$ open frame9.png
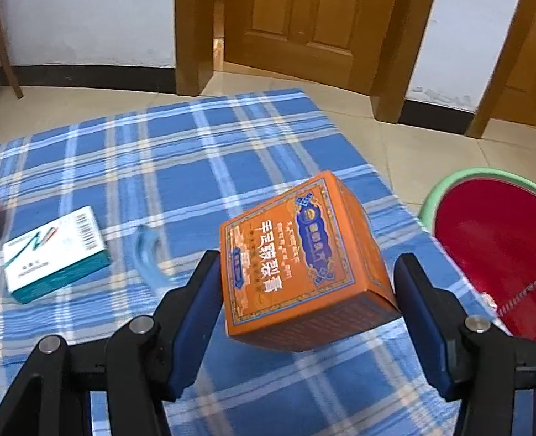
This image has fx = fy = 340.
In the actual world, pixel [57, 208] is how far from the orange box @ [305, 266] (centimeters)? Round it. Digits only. 27
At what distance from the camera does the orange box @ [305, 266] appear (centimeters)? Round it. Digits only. 10
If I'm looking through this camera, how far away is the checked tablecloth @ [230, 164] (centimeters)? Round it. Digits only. 32
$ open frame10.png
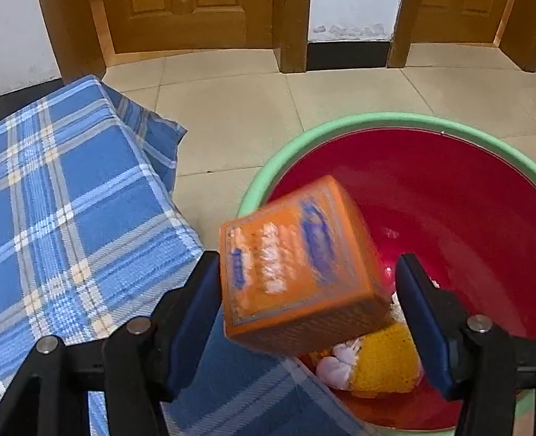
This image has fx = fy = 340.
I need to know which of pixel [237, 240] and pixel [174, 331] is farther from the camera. pixel [237, 240]
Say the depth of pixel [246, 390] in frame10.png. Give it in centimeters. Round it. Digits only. 13
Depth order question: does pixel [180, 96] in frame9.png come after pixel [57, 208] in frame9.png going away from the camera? Yes
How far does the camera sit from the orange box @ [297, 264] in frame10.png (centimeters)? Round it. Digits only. 10
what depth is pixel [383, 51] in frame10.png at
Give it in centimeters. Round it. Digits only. 119
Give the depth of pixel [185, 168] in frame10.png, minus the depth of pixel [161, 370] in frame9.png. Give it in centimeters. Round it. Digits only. 91
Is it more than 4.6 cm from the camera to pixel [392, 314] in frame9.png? Yes
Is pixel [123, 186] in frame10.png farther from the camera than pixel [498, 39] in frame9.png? No
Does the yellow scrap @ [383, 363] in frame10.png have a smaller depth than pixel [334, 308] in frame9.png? No
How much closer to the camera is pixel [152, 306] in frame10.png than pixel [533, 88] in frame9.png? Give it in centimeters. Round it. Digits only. 115
